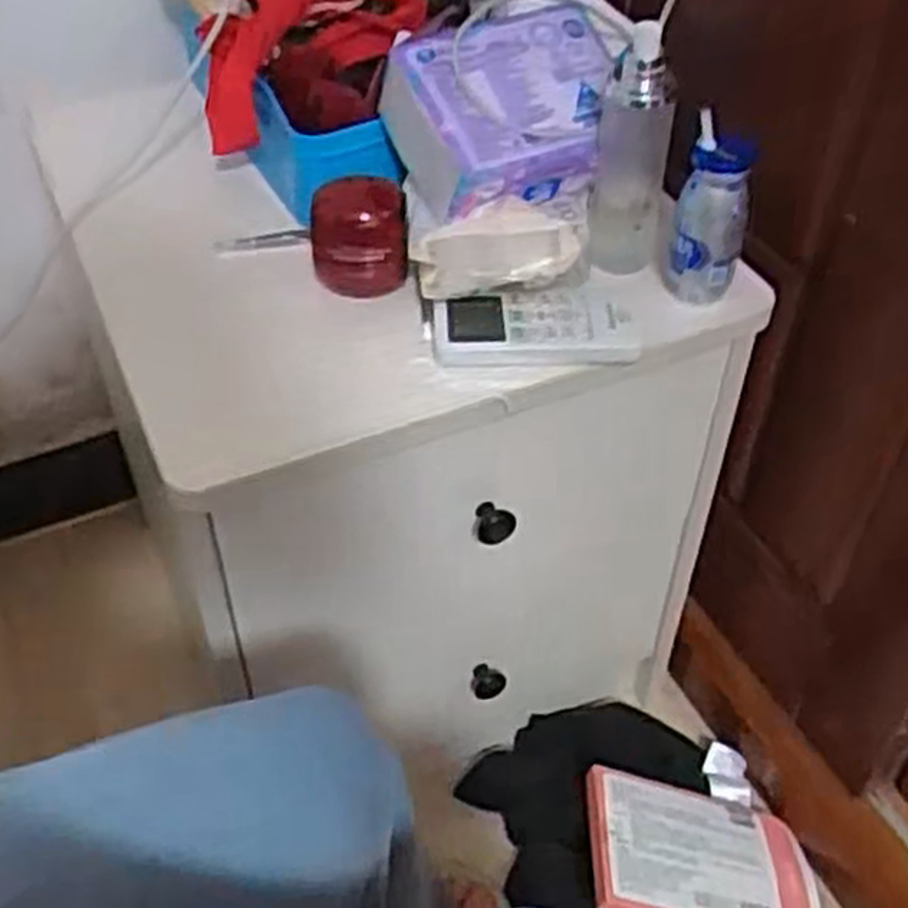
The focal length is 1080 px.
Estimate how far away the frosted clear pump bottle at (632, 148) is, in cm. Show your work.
Edge pixels: (644, 61), (612, 273)
True size across the line of sight ≈ 13.2 cm
Size in the image = √((644 - 612)² + (273 - 61)²) = 214 px
Depth = focal length × true size / size in the image = 1080 × 13.2 / 214 = 66.6 cm
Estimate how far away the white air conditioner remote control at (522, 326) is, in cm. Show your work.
Edge pixels: (429, 329), (638, 325)
True size across the line of sight ≈ 12.5 cm
Size in the image = √((638 - 429)² + (329 - 325)²) = 209 px
Depth = focal length × true size / size in the image = 1080 × 12.5 / 209 = 64.6 cm
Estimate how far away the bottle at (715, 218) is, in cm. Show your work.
Edge pixels: (731, 134), (688, 303)
True size across the line of sight ≈ 10.5 cm
Size in the image = √((731 - 688)² + (303 - 134)²) = 174 px
Depth = focal length × true size / size in the image = 1080 × 10.5 / 174 = 65.2 cm
